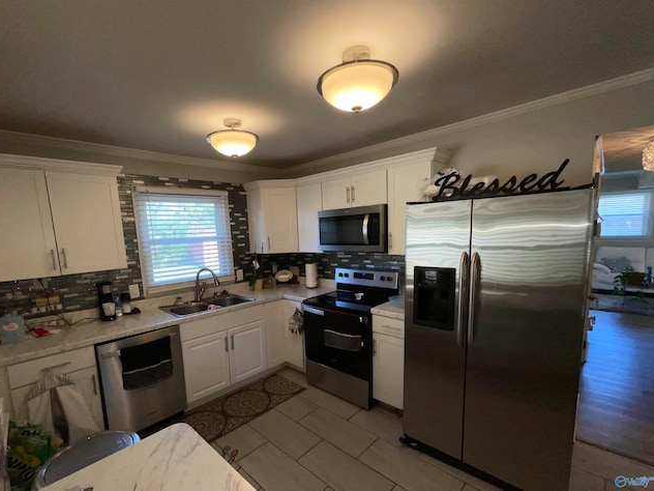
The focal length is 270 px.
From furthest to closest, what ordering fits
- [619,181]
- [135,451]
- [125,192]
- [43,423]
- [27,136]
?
[619,181], [125,192], [27,136], [43,423], [135,451]

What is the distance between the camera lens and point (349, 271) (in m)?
3.10

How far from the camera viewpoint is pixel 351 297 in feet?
9.53

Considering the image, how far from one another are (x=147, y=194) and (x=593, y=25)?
339 centimetres

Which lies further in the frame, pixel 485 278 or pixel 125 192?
pixel 125 192

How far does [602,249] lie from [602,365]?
4344 mm

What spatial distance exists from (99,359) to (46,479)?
96 centimetres

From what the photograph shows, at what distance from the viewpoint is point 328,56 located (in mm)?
1351

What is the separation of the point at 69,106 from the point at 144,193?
3.64ft

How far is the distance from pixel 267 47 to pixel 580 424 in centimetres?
347

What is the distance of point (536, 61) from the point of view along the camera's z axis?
1.47 meters

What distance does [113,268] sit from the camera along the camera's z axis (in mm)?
2355

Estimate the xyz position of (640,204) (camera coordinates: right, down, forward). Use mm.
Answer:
(6527, -852, 5752)

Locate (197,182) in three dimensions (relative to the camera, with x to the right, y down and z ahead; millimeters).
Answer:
(-1485, -714, 3124)

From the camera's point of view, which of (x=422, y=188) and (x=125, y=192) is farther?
(x=125, y=192)

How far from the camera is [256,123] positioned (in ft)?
7.17

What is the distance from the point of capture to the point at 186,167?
3058mm

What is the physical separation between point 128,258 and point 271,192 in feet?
5.32

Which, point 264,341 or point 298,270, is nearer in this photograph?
point 264,341

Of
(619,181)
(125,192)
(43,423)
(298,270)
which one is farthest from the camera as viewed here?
(619,181)

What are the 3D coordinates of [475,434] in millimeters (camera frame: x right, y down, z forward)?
(934, 1190, 1732)

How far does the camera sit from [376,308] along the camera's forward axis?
7.79 ft

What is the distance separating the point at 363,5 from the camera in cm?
105
